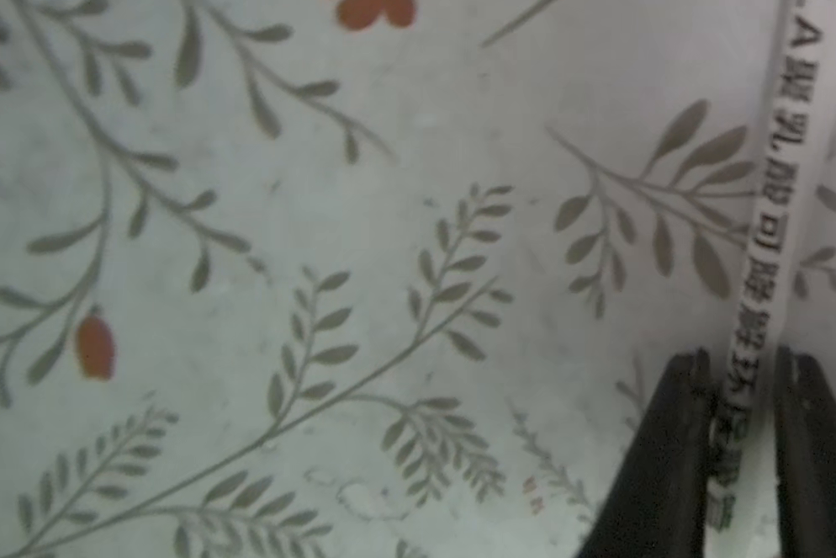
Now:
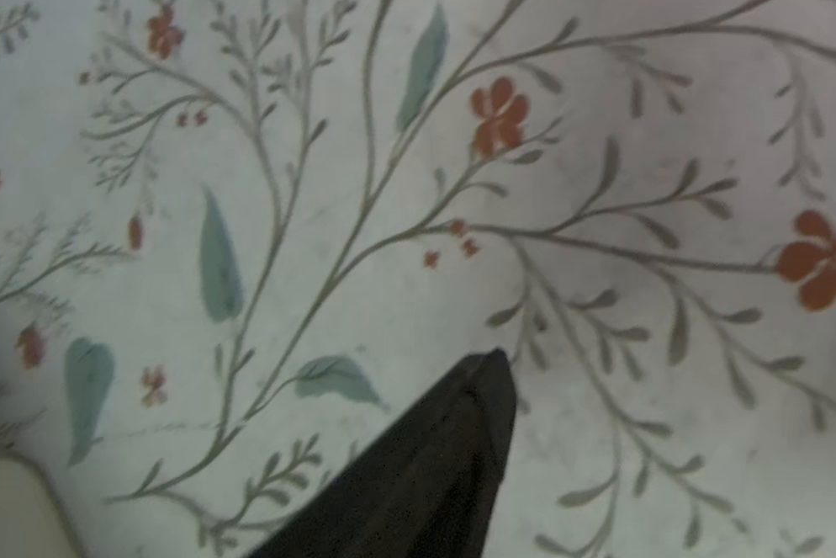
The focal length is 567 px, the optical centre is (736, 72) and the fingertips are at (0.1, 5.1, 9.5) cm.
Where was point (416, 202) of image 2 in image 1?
out of view
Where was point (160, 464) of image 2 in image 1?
out of view
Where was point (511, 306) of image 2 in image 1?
out of view
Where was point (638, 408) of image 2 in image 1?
[134, 138]
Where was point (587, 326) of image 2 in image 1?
[67, 38]
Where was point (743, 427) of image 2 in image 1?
[265, 159]
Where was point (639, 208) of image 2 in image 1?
out of view
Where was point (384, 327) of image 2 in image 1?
out of view
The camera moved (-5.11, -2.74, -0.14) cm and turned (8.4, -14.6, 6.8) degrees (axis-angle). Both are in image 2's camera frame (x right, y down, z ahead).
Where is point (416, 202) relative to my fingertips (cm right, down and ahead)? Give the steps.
Match in image 1: out of view, so can't triangulate
Estimated depth ≈ 12.9 cm
Right of the camera ≈ -7.3 cm
Down from the camera ≈ 2.8 cm
Offset = (right, down, depth) - fingertips = (-7.3, 2.8, 12.9) - (0.1, 5.1, 9.5) = (-7.4, -2.3, 3.4) cm
Is that point where the fingertips would close? no
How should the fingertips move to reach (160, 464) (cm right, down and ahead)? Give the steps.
Match in image 1: out of view, so can't triangulate
Estimated depth ≈ 14.7 cm
Right of the camera ≈ -15.0 cm
Down from the camera ≈ 9.5 cm
Offset = (right, down, depth) - fingertips = (-15.0, 9.5, 14.7) - (0.1, 5.1, 9.5) = (-15.1, 4.4, 5.2) cm
Is that point where the fingertips would close? no
